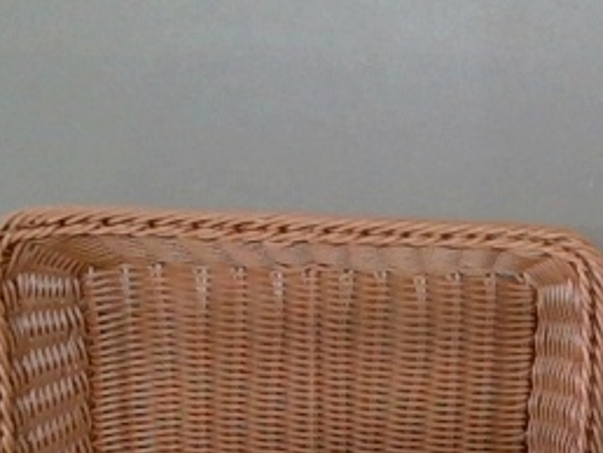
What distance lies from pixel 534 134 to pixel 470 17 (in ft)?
0.249

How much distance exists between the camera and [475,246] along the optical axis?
48.1 centimetres

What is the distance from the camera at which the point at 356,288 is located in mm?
549

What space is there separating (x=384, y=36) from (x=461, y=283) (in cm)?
15.1

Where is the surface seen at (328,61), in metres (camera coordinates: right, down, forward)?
(0.017, -0.095, 0.540)

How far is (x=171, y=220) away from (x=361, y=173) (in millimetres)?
114

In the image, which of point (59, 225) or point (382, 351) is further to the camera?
point (382, 351)

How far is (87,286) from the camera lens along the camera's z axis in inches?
22.57

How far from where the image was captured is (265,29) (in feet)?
1.784

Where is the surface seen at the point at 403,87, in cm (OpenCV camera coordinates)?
(6.0, -8.1, 53.5)

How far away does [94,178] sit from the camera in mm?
569

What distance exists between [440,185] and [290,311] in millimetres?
118

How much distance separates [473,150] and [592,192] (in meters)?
0.075

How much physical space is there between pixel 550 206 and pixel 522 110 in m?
0.059

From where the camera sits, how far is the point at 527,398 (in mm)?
540

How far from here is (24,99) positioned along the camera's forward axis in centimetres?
57.0

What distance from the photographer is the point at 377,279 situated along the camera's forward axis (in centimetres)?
54.5

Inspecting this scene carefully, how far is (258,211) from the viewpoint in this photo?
1.826 ft

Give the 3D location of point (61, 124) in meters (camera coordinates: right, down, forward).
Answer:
(-0.137, -0.058, 0.569)

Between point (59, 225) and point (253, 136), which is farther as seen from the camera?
point (253, 136)
